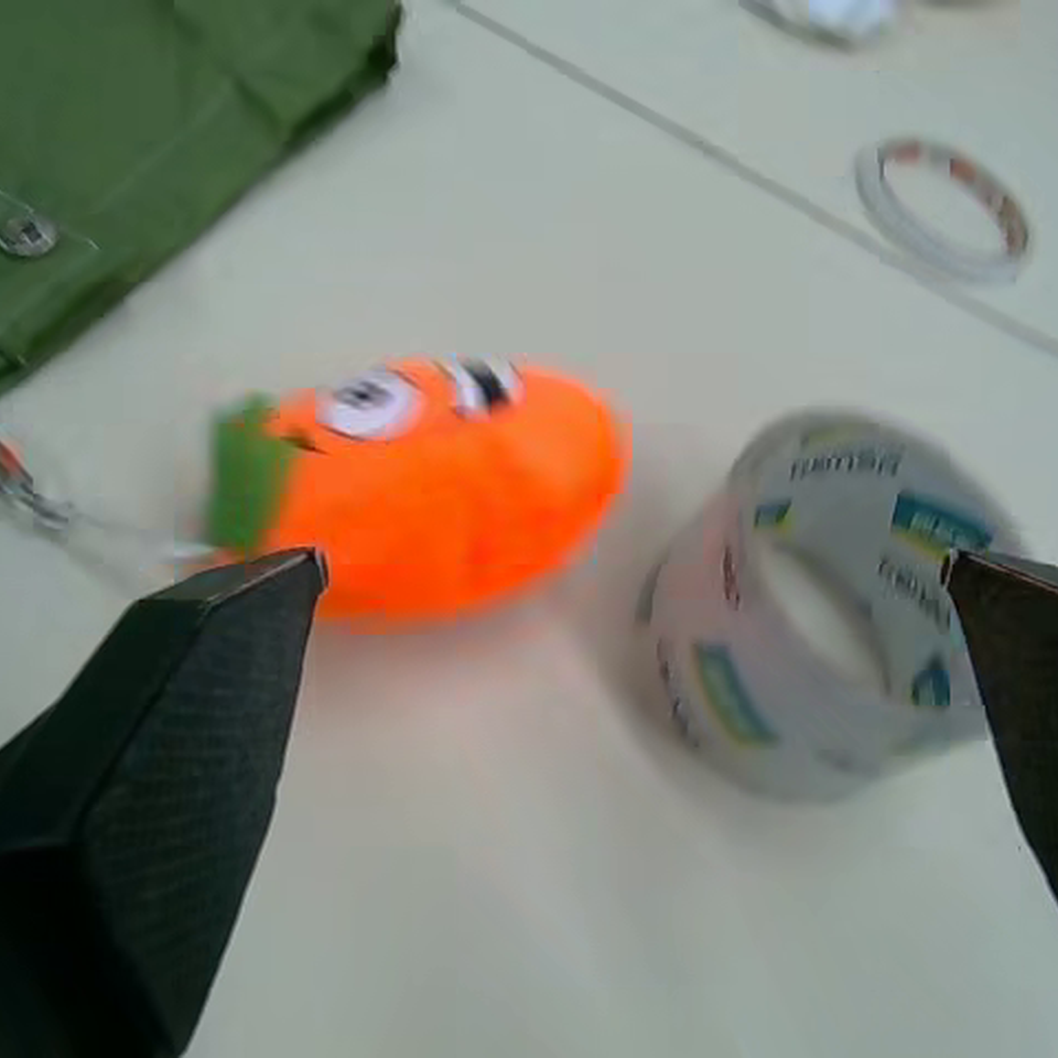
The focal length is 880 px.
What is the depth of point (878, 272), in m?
0.35
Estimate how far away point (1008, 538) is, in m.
0.21
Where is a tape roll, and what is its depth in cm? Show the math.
Position in the image: (854, 494)
Edge pixels: (721, 767), (960, 470)
Span in the image = √((960 - 721)² + (767 - 470)²) = 381 px
True span ≈ 9.2 cm
Distance from the camera = focal length · true span / span in the image = 880 · 9.2 / 381 = 21.2 cm
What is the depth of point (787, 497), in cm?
22.4
